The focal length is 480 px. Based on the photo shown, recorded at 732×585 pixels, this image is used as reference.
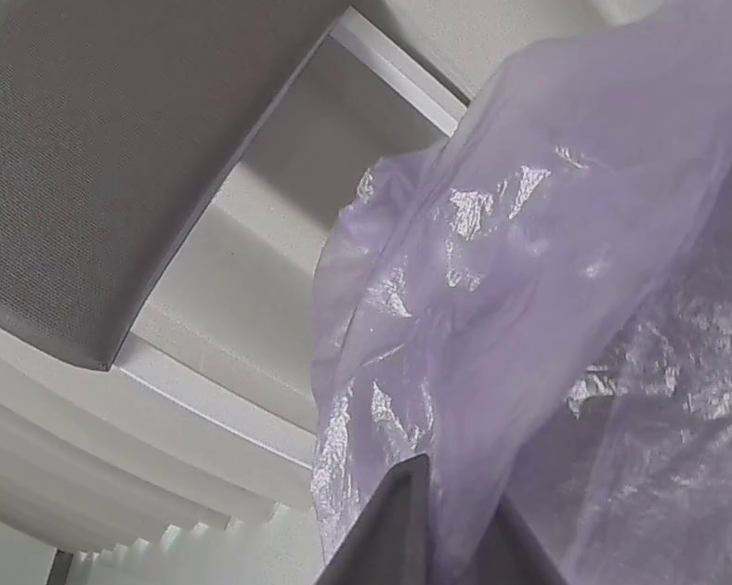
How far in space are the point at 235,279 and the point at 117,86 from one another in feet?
1.023

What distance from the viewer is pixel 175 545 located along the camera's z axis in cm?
145.3

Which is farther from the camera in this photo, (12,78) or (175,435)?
(175,435)

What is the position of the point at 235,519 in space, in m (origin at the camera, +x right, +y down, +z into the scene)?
(-0.358, 0.617, 1.266)

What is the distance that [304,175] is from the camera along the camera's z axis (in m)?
0.475

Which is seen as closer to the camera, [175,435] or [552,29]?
[552,29]

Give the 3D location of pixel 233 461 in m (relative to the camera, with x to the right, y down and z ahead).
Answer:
(-0.255, 0.327, 0.914)

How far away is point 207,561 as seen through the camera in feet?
4.209

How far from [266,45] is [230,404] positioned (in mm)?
273

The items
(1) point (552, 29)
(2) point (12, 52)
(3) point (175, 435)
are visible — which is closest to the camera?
(2) point (12, 52)

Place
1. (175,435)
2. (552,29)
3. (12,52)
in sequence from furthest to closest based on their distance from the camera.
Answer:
1. (175,435)
2. (552,29)
3. (12,52)

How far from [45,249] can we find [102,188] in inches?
2.02

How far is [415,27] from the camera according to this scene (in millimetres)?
407

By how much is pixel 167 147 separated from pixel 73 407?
0.774 m

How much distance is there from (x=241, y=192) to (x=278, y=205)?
42 mm

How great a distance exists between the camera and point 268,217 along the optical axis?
51.6cm

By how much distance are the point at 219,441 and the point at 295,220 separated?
1.802ft

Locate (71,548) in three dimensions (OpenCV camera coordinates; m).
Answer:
(-1.332, 1.177, 1.934)

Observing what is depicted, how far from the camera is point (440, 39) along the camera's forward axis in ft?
1.341

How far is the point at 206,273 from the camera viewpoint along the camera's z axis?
0.556 m

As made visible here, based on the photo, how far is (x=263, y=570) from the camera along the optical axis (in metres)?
1.100

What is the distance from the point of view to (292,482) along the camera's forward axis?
0.975 meters
